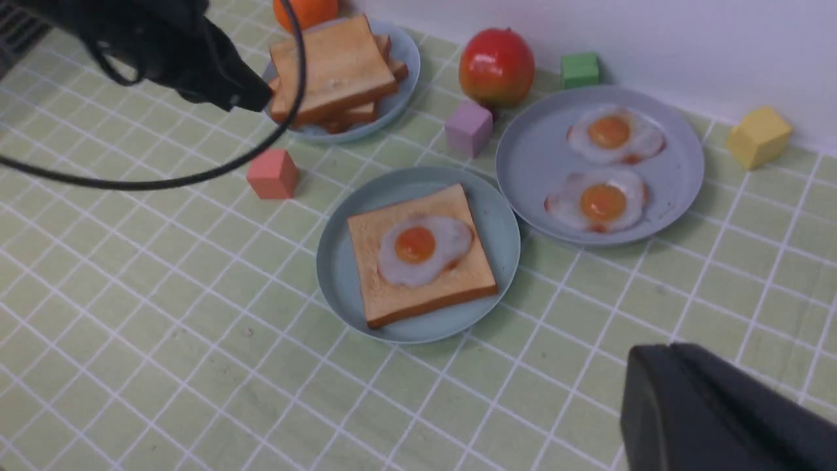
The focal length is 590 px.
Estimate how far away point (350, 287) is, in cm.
55.4
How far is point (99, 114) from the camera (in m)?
0.767
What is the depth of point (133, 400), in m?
0.533
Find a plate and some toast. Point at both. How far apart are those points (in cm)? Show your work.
Plate: at (408, 184), depth ≈ 60.0 cm
Toast: at (466, 283), depth ≈ 50.9 cm
Gap across the image ≈ 10.9 cm
Depth gap = 60.0 - 50.9 = 9.1 cm
Distance = √(gap across the image² + depth gap²) = √(10.9² + 9.1²) = 14.2 cm
